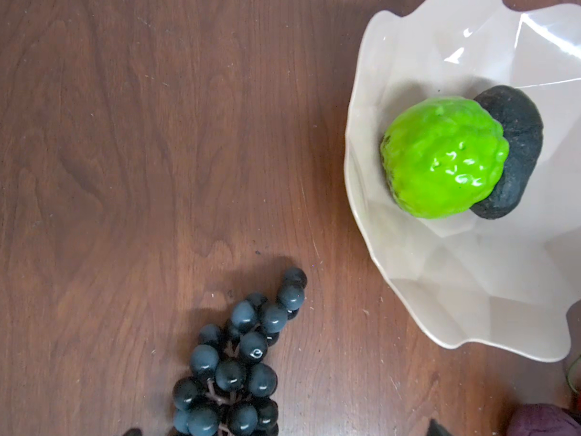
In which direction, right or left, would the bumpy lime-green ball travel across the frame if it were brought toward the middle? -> left
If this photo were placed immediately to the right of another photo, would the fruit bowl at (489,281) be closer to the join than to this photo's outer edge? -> no
